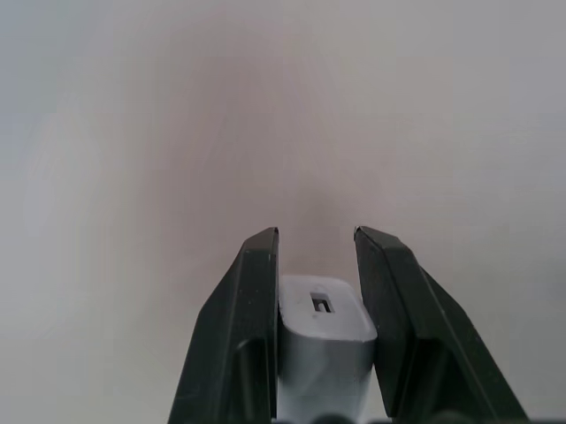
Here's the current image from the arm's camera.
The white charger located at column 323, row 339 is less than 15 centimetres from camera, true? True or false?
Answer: True
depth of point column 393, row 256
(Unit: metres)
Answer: 0.077 metres
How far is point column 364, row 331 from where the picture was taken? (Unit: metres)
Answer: 0.074 metres
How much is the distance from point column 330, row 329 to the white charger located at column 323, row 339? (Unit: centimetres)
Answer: 0.4 centimetres
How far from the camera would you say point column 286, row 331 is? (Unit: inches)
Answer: 2.8 inches
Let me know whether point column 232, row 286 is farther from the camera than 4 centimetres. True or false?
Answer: True
